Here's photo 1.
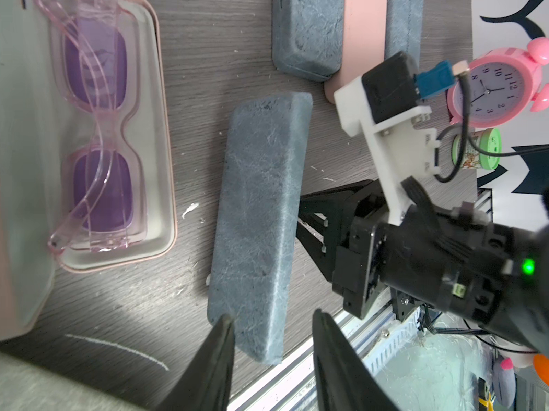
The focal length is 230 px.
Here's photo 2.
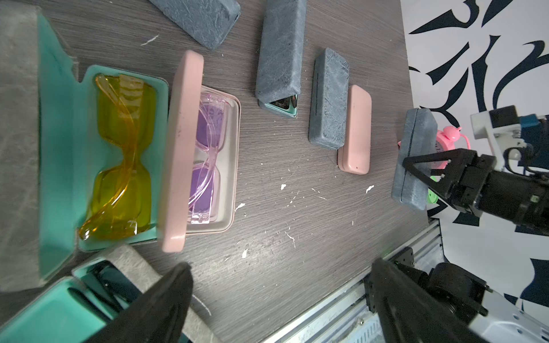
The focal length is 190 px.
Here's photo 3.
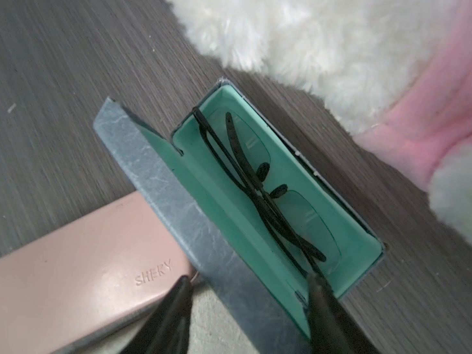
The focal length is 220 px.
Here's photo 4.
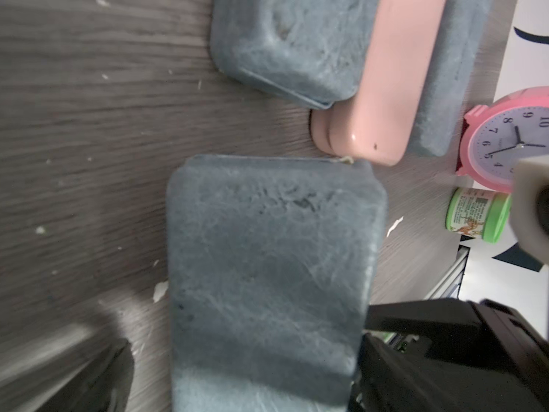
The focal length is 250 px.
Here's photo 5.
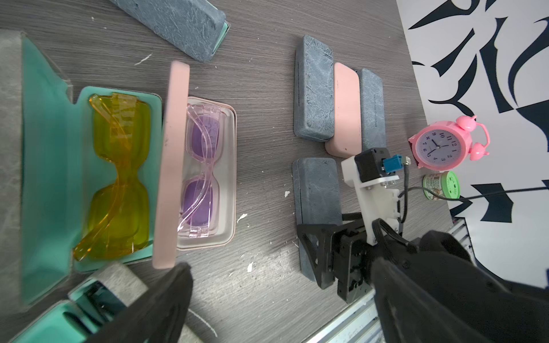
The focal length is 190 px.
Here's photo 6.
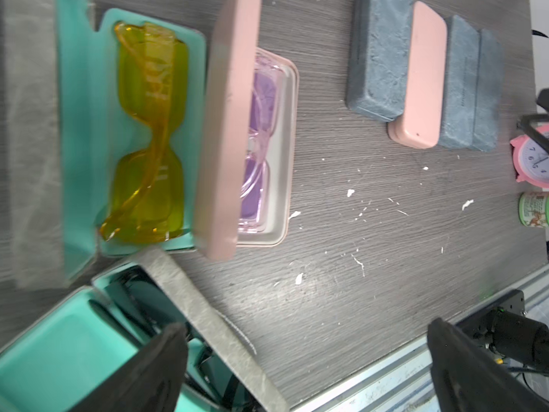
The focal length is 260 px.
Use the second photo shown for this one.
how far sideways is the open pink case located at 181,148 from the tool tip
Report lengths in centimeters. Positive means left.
+7.9

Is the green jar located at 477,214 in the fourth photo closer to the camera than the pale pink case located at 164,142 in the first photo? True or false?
False.

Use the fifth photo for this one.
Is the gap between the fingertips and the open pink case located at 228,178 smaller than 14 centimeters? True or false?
False.

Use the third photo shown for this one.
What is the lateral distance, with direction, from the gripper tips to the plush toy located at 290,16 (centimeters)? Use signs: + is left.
-1.2

